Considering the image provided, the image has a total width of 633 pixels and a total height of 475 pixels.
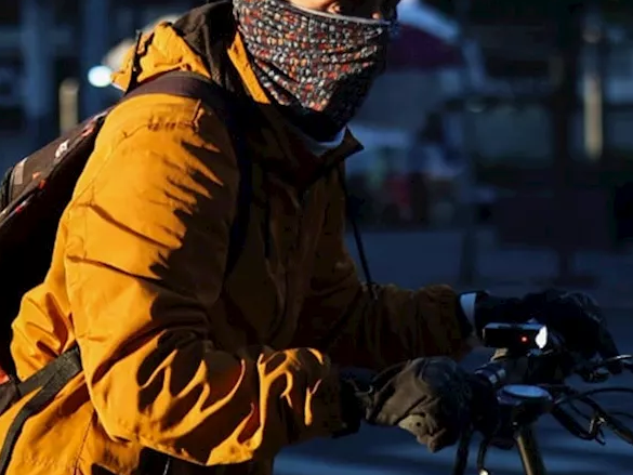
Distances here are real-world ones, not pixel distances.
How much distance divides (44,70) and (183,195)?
40.8 metres

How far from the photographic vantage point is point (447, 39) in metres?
32.6

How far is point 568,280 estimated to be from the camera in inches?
951

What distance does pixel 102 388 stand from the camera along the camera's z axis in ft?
9.47

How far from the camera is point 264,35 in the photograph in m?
3.18

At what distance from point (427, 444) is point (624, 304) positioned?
18987 millimetres

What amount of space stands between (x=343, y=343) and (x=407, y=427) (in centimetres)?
74

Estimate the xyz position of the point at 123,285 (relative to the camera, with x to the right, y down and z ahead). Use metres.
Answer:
(-0.22, 0.05, 2.86)

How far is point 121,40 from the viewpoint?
49.7 meters

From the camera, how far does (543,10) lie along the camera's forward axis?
79.1 ft

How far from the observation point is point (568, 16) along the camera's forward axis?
23971 millimetres

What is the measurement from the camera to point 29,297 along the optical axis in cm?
309

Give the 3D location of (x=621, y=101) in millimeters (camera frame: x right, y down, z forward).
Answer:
(7887, -3525, 64878)

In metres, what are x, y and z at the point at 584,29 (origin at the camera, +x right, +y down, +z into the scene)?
(2.65, -2.05, 24.82)

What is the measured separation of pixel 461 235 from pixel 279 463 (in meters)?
28.0

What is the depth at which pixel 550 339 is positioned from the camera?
3205 millimetres

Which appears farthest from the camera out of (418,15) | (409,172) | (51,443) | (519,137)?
(519,137)

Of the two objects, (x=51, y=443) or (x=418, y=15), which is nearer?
(x=51, y=443)

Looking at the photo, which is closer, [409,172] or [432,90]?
[432,90]

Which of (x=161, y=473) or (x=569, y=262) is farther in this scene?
(x=569, y=262)

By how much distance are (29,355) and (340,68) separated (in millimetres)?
523

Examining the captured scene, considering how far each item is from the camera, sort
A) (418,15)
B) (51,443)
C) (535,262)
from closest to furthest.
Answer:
1. (51,443)
2. (535,262)
3. (418,15)

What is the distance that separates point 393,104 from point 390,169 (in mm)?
14544
